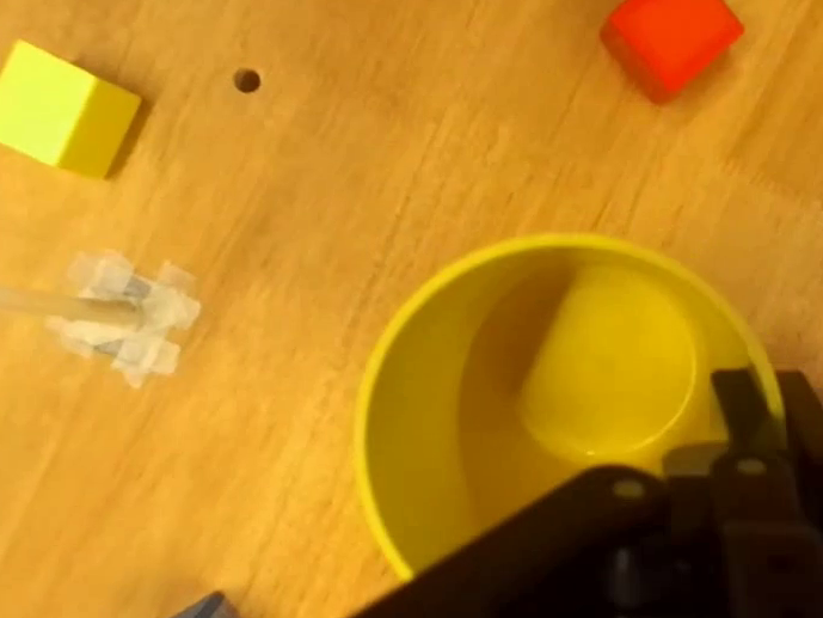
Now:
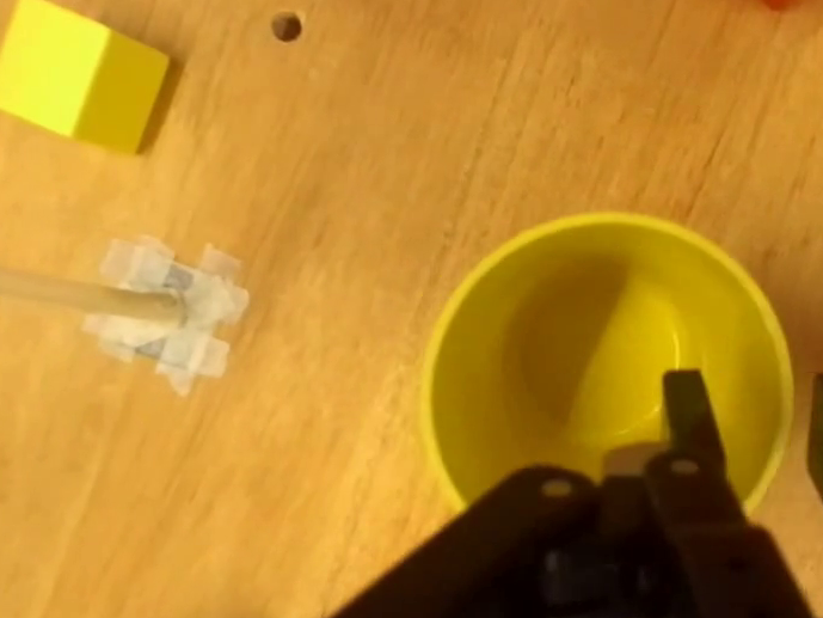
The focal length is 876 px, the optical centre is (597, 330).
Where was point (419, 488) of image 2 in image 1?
[342, 475]
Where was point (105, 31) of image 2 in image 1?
[92, 78]
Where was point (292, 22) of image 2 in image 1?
[251, 77]
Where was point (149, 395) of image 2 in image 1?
[105, 387]
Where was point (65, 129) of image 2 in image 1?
[49, 159]
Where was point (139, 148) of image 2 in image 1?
[107, 174]
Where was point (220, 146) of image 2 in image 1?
[182, 177]
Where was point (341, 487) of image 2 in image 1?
[272, 472]
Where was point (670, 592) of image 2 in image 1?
on the gripper
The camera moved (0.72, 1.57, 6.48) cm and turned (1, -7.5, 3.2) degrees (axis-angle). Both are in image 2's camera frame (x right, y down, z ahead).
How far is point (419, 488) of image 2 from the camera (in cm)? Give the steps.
In image 1: (342, 475)
Lens distortion: small
Corrected for the turn = (342, 475) rotated by (-1, 7.5, -3.2) degrees = (470, 497)
Parallax in x = 470 - 419 = 51 px
Pixels from centre = 470 - 597 = -127 px
Depth = (focal length * move right - pixels from centre * move ahead) / parallax = (876 * 0.72 - (-127) * 6.48) / 51 = (630.72 - (-822.96)) / 51 = 1453.68 / 51 = 28.5 cm
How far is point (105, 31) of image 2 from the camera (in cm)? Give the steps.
In image 1: (92, 78)
Lens distortion: small
Corrected for the turn = (92, 78) rotated by (-1, 7.5, -3.2) degrees = (225, 133)
Parallax in x = 225 - 105 = 120 px
Pixels from centre = 225 - 597 = -372 px
Depth = (focal length * move right - pixels from centre * move ahead) / parallax = (876 * 0.72 - (-372) * 6.48) / 120 = (630.72 - (-2410.56)) / 120 = 3041.28 / 120 = 25.3 cm
